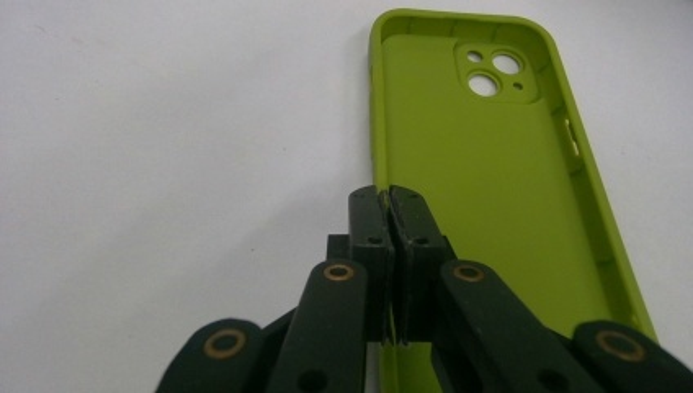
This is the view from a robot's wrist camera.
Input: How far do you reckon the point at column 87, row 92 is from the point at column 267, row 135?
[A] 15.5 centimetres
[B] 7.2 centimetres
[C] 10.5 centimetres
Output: B
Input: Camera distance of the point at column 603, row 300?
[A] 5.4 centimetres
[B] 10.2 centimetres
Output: B
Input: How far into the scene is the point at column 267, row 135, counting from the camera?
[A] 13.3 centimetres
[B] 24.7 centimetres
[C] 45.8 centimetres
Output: A
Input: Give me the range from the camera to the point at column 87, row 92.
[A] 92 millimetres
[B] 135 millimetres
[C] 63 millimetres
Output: B
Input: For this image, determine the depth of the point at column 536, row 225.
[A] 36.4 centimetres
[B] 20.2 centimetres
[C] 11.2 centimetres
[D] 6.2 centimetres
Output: C
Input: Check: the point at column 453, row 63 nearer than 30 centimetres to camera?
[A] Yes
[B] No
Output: A
